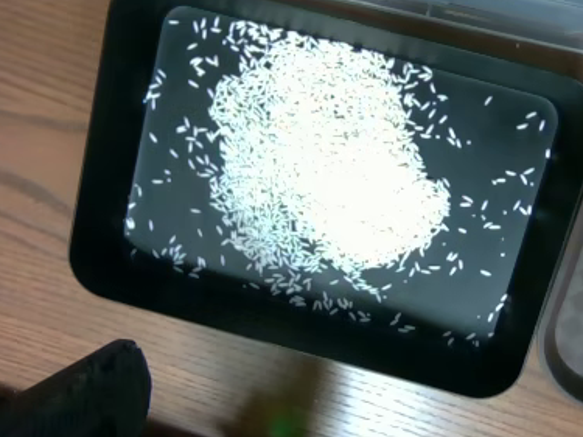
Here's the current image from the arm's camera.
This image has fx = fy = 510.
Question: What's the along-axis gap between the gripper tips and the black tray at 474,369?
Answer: Estimated 16.0 centimetres.

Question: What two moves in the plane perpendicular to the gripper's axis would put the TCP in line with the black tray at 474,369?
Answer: Go 6.6 centimetres to the right and 16.8 centimetres down.

